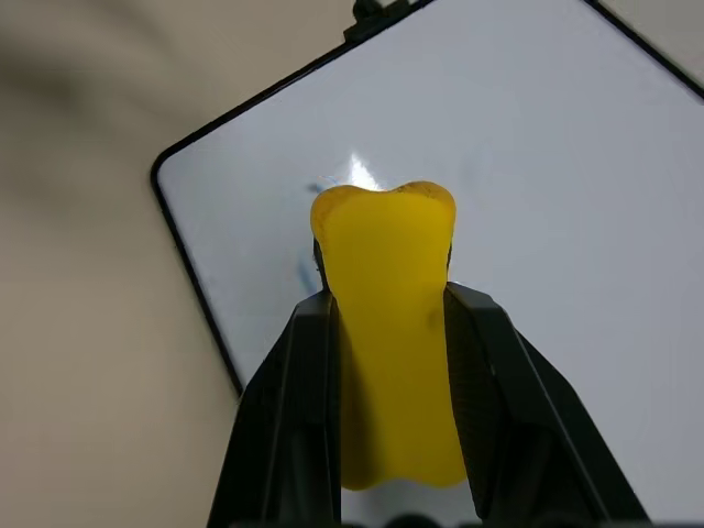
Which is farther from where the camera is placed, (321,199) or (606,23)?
(606,23)

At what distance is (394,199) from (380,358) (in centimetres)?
3.5

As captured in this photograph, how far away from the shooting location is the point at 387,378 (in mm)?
93

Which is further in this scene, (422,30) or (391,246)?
(422,30)

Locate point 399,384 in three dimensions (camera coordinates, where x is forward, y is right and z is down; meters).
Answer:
(0.093, 0.011, 0.026)

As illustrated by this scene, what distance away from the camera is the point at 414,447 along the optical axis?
93 millimetres

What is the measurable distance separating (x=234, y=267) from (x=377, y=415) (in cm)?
10.2

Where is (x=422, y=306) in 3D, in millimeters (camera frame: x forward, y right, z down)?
(95, 17, 9)

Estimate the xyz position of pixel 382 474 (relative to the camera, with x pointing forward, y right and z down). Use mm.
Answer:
(92, 8, 45)

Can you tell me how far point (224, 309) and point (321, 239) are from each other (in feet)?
0.286

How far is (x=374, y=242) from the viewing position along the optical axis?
0.096m

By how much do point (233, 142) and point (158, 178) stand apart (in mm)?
37

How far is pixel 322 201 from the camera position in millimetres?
102

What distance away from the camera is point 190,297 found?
0.175 meters

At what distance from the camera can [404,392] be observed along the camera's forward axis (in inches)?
3.66

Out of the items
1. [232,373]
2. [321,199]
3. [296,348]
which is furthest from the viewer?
[232,373]

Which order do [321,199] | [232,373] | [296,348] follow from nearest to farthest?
1. [296,348]
2. [321,199]
3. [232,373]

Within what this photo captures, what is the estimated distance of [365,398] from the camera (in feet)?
0.305

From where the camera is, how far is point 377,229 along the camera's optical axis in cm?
9.6

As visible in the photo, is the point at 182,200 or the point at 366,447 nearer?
the point at 366,447

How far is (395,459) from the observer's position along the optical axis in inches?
3.63
